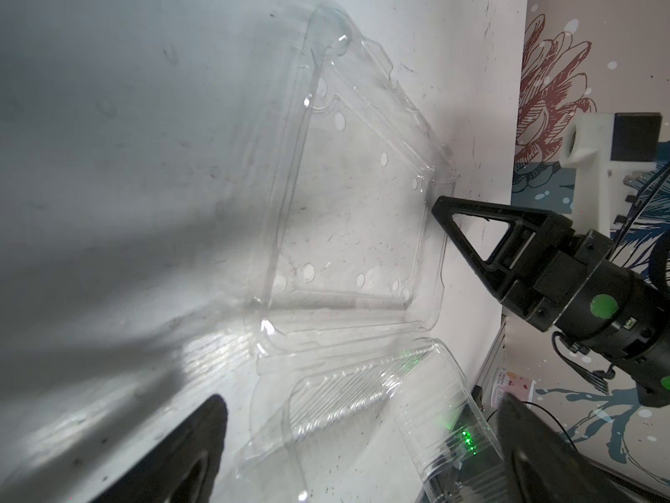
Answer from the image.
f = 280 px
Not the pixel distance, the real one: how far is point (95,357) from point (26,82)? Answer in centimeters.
6.7 centimeters
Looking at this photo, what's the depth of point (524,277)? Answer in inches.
7.2 inches
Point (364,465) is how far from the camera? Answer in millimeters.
211 millimeters
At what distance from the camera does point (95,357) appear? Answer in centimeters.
8.8 centimeters
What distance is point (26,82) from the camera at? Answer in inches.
2.8 inches
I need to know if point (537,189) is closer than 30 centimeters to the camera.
no
